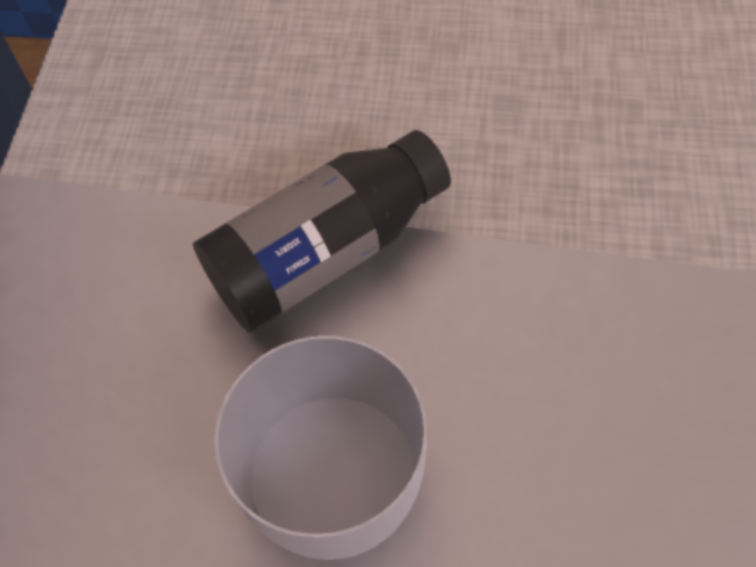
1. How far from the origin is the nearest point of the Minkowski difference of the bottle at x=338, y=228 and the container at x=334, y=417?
29 millimeters
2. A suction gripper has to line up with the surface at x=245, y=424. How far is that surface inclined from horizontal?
85 deg
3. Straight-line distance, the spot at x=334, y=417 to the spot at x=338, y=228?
76 millimeters
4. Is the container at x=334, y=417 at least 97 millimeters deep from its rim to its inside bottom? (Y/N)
N
